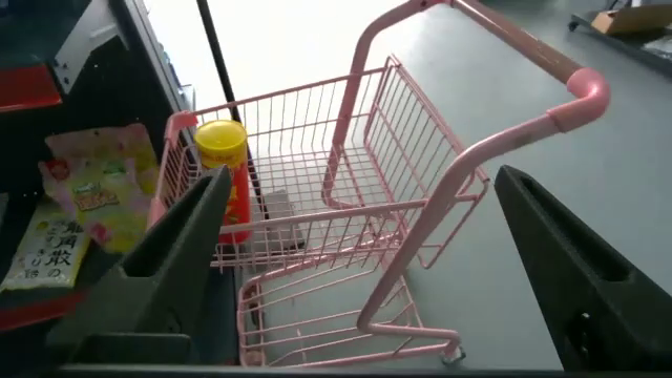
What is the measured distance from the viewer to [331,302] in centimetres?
111.3

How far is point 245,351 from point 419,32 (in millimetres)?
2505

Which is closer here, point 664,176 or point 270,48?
point 664,176

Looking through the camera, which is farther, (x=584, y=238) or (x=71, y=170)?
(x=71, y=170)

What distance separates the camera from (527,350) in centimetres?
104.9

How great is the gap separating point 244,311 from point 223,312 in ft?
0.196

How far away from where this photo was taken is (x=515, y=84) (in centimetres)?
213.9

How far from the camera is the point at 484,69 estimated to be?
225.2cm

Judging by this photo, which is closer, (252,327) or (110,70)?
(110,70)

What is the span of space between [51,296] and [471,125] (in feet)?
6.205

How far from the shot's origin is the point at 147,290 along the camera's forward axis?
72 mm

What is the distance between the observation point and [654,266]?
1272 millimetres

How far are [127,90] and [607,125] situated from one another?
217.0cm

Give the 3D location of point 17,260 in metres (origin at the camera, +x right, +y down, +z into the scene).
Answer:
(-0.608, 0.138, 0.662)

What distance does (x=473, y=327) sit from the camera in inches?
43.17

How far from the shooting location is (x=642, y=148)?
66.17 inches

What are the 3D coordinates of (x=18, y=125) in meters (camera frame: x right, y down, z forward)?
(-0.629, -0.129, 0.686)

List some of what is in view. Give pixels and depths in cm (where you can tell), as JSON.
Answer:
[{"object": "red can", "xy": [239, 204], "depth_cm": 53.2}, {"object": "cart", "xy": [572, 89]}]
